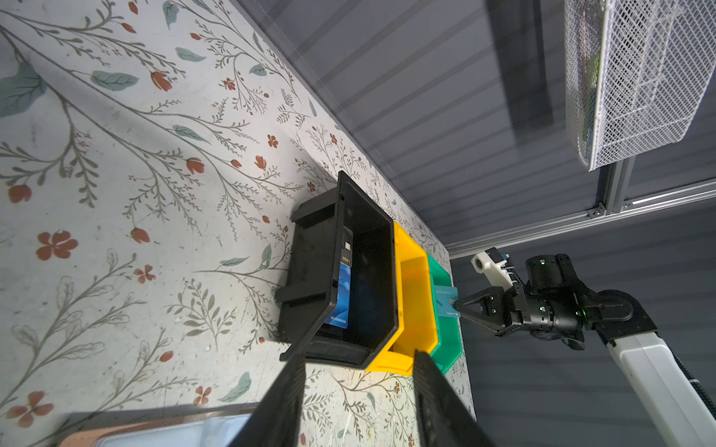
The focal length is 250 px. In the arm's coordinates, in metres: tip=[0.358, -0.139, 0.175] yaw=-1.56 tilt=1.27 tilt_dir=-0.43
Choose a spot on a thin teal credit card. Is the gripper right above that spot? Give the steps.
Thin teal credit card: pixel (448, 302)
Spot straight below the gripper: (171, 379)
Offset right in the picture ≈ 0.371 m
Offset up in the picture ≈ 0.124 m
Picture right, in the arm's axes = (cos(yaw), sin(yaw)) = (cos(-1.56), sin(-1.56)) = (0.011, -1.000)
Picture up, in the arm's axes = (-sin(yaw), cos(yaw)) = (1.000, 0.011)
Move = offset right × picture right + offset up × picture up = 0.371 × (0.011, -1.000) + 0.124 × (1.000, 0.011) = (0.128, -0.370) m
New position = tip + move = (0.358, -0.139) + (0.128, -0.370) = (0.486, -0.509) m
Distance to move = √(0.128² + (-0.370)²) = 0.392 m
Lined up (within 0.02 m)? 0.392 ≥ 0.02, so no
